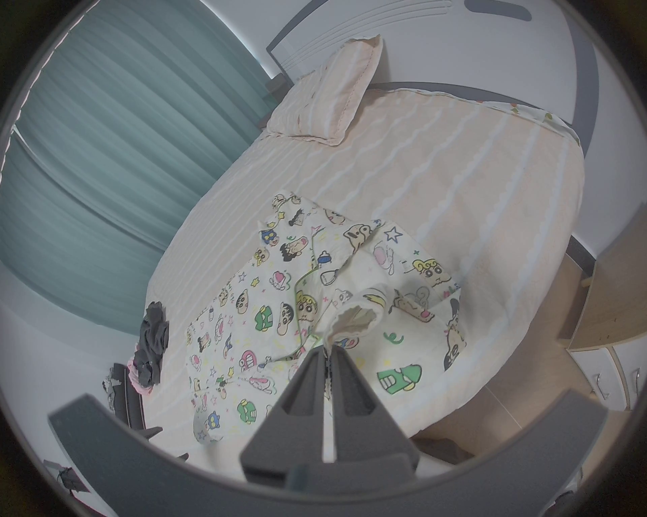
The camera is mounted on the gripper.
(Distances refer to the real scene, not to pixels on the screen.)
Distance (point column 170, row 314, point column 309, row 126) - 913 mm
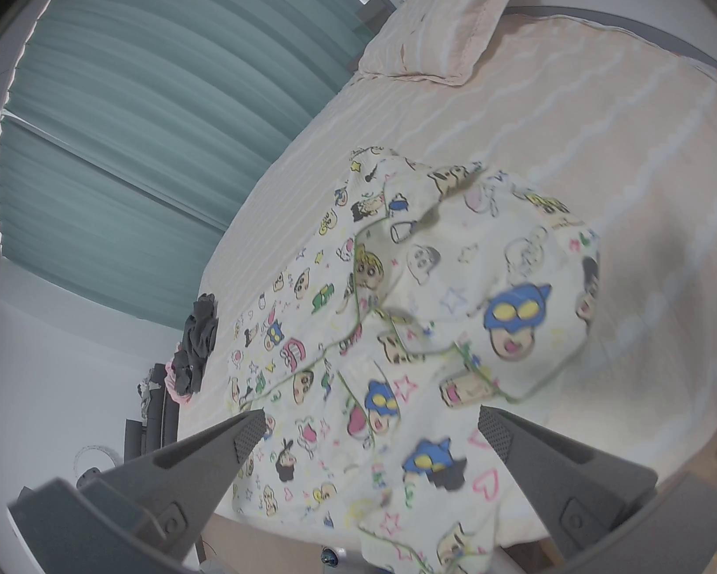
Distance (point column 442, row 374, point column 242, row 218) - 1229 mm
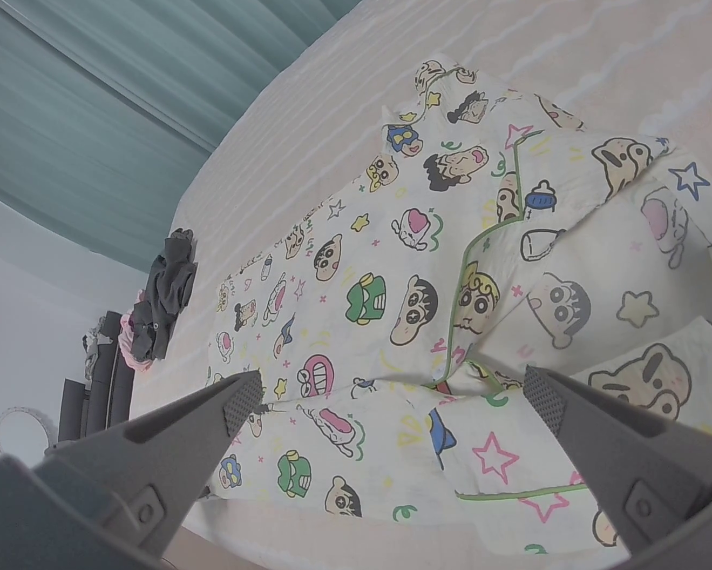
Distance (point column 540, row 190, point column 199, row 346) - 584 mm
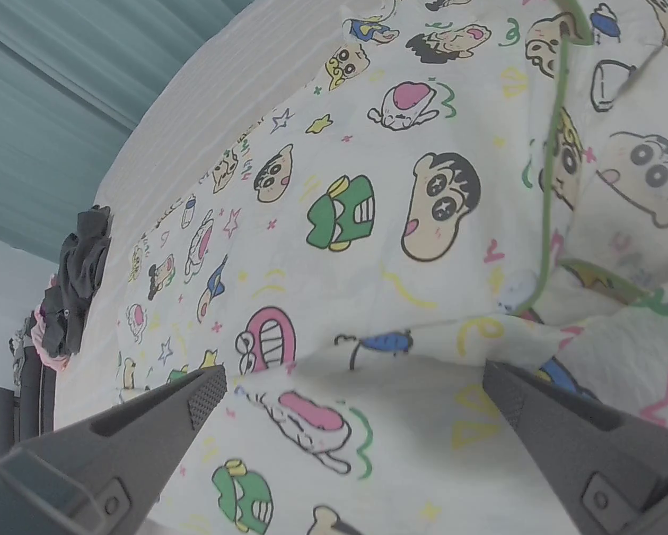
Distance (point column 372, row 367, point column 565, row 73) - 143 mm
